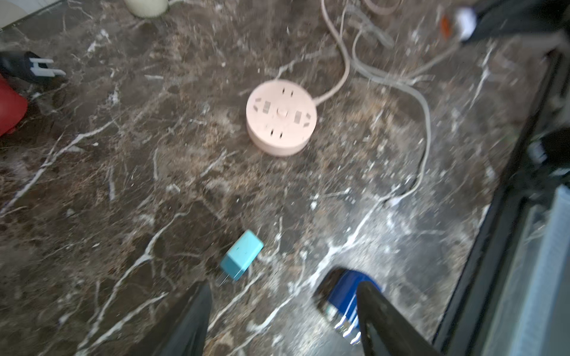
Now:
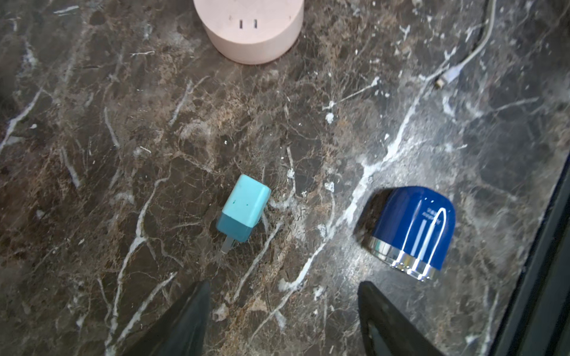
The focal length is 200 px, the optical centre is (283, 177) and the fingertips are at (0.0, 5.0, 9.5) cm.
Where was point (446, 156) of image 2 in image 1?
[385, 255]
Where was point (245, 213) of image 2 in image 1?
[242, 258]
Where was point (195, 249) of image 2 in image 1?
[189, 277]
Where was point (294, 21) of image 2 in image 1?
[304, 141]
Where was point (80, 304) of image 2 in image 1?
[71, 301]
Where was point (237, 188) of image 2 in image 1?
[242, 238]
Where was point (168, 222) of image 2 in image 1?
[174, 249]
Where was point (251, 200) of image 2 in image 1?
[249, 250]
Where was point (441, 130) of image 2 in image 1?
[383, 235]
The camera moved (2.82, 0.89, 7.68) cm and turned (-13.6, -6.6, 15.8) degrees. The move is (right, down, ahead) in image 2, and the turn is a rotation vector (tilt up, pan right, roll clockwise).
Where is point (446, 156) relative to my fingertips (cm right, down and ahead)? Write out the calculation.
Match in image 1: (385, 255)
Lens distortion: small, but non-square pixels can throw off triangulation
Estimated depth ≈ 19.3 cm
Right of the camera ≈ 15.9 cm
Down from the camera ≈ -1.8 cm
From the fingertips = (right, down, depth) - fingertips = (15.9, -1.8, 19.3) - (0.0, 5.0, 9.5) = (15.9, -6.8, 9.8) cm
Between the fingers? no
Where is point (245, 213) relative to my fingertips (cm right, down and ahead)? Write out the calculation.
Match in image 1: (242, 258)
Lens distortion: small
With the camera's turn undone = (242, 258) rotated by (13.6, 6.6, -15.8) degrees = (283, 211)
Disparity in x = 283 - 245 = 38 px
Pixels from centre = 283 - 283 = 0 px
Depth = (focal length · move right - pixels from centre · move ahead) / disparity = (200 · 2.82 - 0 · 7.68) / 38 = (564 - 0) / 38 = 564 / 38 = 14.8 cm
Right of the camera ≈ -2.8 cm
Down from the camera ≈ 2.5 cm
From the fingertips = (right, down, depth) - fingertips = (-2.8, 2.5, 14.8) - (0.0, 5.0, 9.5) = (-2.8, -2.5, 5.3) cm
Between the fingers? no
